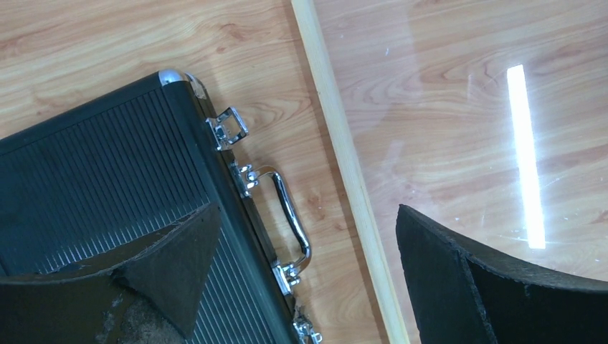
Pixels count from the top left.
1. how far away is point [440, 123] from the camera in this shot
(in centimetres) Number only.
29.4
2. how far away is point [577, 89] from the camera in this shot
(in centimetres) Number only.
28.9
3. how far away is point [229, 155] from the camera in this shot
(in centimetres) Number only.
26.9
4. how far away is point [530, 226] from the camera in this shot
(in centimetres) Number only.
30.2
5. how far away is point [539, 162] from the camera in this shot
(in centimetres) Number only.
29.6
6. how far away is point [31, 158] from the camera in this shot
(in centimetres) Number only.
23.5
